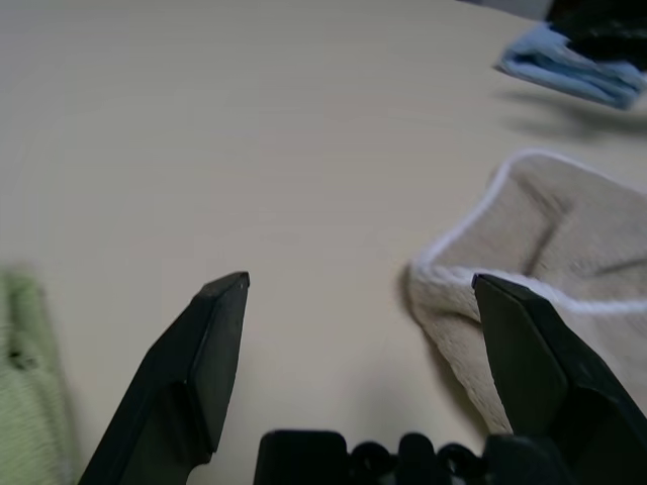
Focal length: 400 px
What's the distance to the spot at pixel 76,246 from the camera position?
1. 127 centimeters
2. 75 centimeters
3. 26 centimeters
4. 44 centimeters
3
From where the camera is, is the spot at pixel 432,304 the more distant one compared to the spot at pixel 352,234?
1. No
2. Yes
1
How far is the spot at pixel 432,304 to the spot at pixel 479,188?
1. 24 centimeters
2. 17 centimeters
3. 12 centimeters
2
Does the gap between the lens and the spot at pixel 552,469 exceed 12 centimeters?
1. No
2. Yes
1
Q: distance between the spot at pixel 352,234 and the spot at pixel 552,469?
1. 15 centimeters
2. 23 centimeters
2
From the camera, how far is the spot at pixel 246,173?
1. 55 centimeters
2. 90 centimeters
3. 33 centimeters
3
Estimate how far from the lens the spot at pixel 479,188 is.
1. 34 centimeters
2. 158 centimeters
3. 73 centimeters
1
